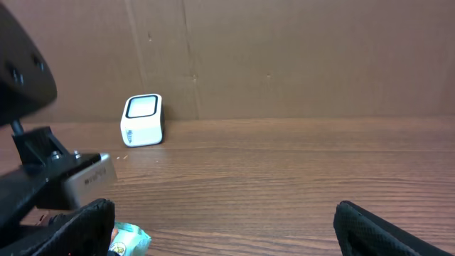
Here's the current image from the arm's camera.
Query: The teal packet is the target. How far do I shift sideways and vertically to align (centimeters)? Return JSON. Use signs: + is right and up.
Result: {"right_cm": -7.4, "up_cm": -8.6}
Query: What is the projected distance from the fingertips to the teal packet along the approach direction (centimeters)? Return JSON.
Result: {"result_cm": 5.5}
